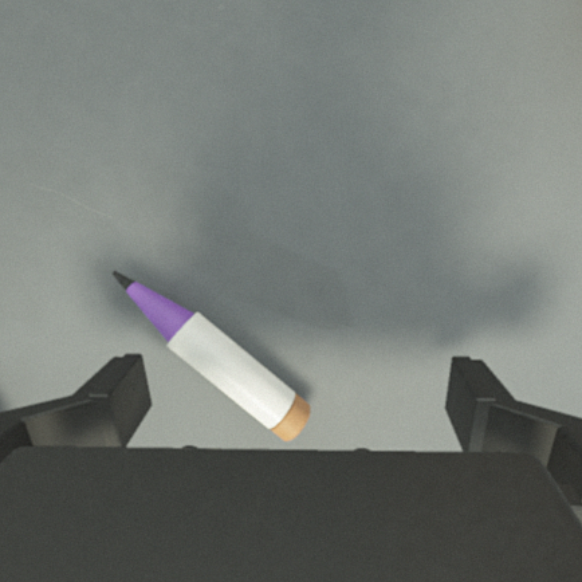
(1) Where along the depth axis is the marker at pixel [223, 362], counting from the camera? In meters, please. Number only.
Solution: 0.140
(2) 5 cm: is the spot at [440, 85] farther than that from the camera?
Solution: Yes.
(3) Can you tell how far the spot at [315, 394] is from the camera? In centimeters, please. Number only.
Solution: 15.7
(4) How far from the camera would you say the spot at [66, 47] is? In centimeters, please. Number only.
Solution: 13.1
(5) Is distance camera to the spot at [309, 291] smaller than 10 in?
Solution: Yes.
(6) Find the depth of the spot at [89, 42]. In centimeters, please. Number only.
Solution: 13.0
